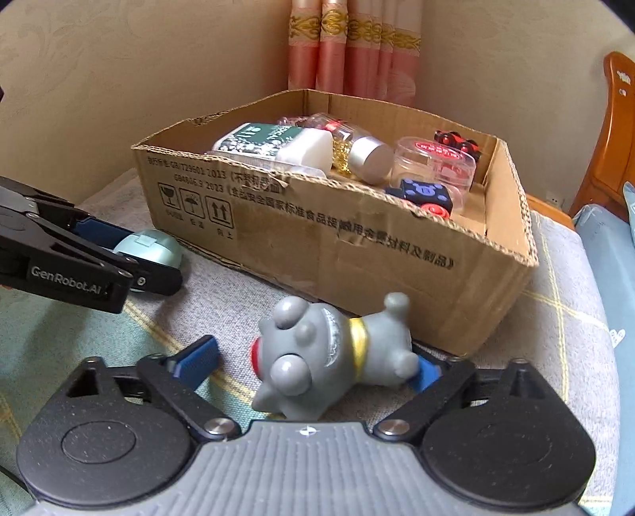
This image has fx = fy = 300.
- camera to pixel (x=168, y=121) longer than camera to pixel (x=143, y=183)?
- Yes
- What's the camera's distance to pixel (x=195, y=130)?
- 0.216 metres
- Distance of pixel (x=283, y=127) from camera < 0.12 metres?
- No
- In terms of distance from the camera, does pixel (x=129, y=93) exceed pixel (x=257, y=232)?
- Yes
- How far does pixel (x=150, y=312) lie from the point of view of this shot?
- 0.169 metres
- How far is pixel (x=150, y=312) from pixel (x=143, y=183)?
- 0.097 metres
